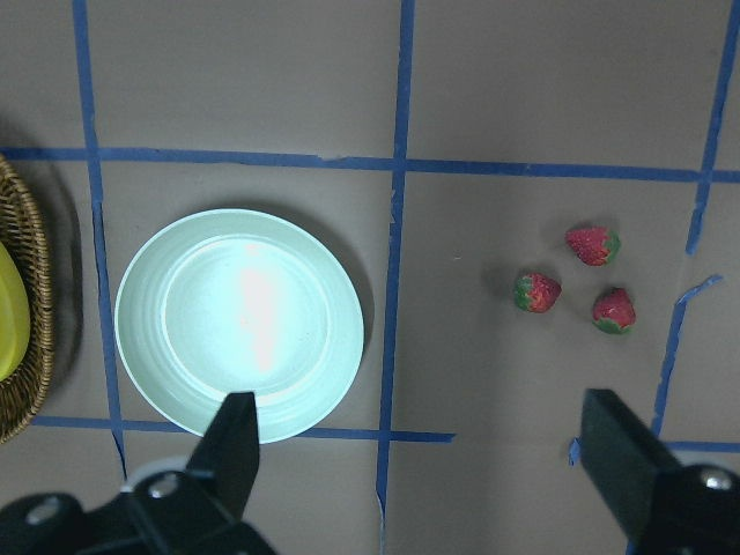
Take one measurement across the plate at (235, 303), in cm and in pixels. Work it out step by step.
Actual size ≈ 19.6 cm
Opposite edges: (116, 308), (363, 340)
Size in the image = sqrt((363 - 116)^2 + (340 - 308)^2) = 249 px
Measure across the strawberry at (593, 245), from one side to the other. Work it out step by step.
Actual size ≈ 2.9 cm
Opposite edges: (593, 227), (593, 265)
Size in the image = 265 - 227 = 38 px
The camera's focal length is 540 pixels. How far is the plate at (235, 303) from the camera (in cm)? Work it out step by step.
Depth = focal length * actual size / size in the image = 540 * 19.6 / 249 = 42.5 cm
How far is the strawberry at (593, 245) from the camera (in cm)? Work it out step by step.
Depth = focal length * actual size / size in the image = 540 * 2.9 / 38 = 41.2 cm
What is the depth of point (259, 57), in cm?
39.9
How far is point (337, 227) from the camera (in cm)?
43.2
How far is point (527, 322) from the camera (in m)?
0.45
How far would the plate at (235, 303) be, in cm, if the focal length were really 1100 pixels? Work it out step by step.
Depth = focal length * actual size / size in the image = 1100 * 19.6 / 249 = 86.6 cm
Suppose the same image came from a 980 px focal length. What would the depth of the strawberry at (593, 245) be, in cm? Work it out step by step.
Depth = focal length * actual size / size in the image = 980 * 2.9 / 38 = 74.8 cm
